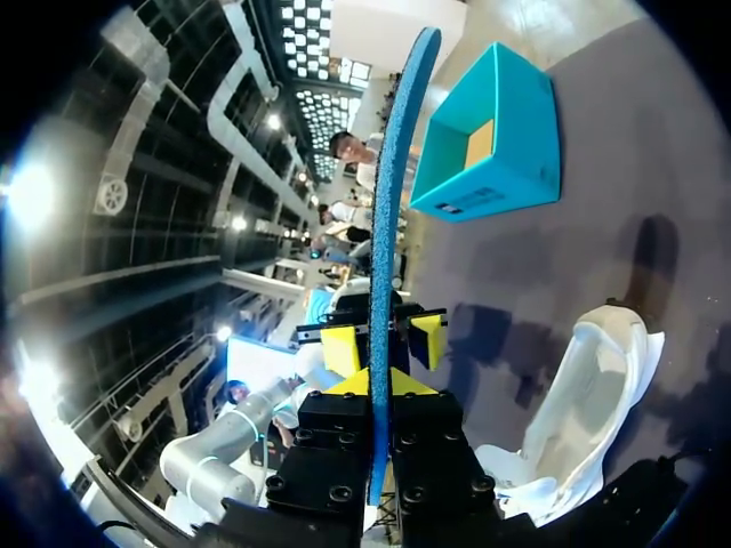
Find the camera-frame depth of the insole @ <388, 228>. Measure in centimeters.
7.4 centimeters.
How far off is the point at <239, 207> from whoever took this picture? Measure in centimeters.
Around 548.7 centimeters.
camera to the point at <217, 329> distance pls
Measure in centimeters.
533.3 centimeters, roughly.
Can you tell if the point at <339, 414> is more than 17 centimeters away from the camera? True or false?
False
